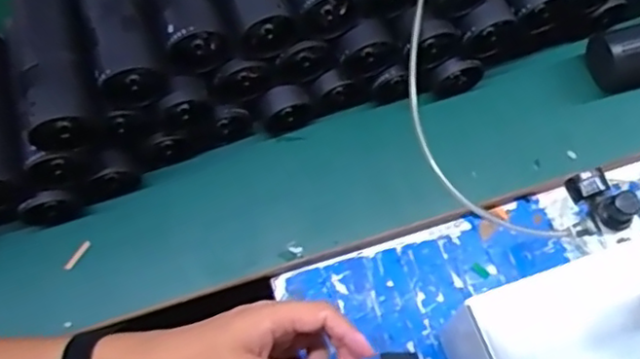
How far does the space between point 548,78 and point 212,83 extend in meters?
0.357

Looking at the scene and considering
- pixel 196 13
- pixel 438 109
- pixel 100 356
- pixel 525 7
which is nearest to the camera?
pixel 100 356

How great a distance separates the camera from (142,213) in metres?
0.619

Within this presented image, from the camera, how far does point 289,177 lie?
0.627m

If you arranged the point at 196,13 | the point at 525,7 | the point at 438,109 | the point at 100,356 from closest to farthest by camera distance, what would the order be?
the point at 100,356, the point at 196,13, the point at 525,7, the point at 438,109

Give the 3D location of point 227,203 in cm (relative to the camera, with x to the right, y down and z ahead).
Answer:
(-9.0, 2.3, 61.8)

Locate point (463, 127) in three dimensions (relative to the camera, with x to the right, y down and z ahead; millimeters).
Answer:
(147, -53, 646)

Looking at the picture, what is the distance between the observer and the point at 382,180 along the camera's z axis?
620 mm

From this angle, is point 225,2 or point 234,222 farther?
point 234,222

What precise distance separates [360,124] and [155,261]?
0.794ft

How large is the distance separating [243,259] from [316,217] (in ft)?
0.259

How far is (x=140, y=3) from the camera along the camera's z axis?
0.532 metres

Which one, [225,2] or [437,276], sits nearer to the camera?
[225,2]

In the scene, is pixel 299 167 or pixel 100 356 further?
pixel 299 167

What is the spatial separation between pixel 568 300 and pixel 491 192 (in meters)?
0.189

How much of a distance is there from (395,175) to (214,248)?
0.187 meters

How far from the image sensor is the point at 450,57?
61.2cm

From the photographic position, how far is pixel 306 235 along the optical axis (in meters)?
0.601

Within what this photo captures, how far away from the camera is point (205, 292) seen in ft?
1.946

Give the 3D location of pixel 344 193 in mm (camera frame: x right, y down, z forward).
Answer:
(24, 13, 617)

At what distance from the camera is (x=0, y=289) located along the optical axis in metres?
0.597

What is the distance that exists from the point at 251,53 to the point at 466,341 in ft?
1.057

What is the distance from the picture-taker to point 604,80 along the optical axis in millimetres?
646
